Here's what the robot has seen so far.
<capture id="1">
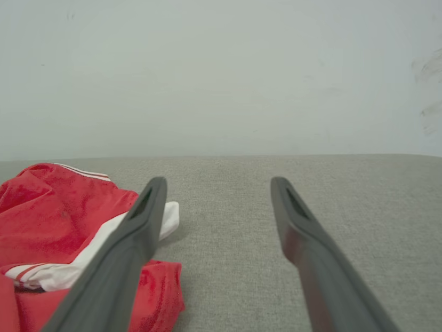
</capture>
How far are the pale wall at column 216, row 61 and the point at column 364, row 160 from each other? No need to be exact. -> 14 in
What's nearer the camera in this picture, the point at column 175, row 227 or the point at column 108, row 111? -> The point at column 175, row 227
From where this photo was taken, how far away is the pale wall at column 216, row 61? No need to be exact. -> 22 in
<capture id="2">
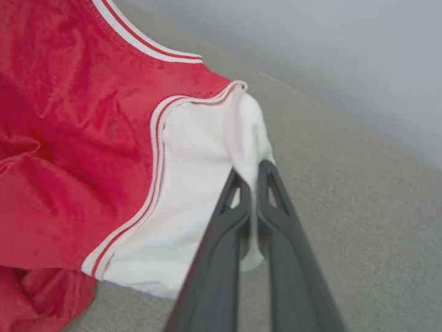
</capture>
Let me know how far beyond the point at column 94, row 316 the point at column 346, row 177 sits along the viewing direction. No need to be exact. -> 3 in
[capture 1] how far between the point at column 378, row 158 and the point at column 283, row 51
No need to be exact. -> 11 in
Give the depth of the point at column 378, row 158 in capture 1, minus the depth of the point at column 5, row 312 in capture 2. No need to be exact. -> 7 in
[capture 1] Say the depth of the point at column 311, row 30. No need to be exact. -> 20 in
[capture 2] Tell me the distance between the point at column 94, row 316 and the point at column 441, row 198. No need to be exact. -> 15 in
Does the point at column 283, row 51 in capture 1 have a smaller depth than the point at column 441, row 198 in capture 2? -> Nope
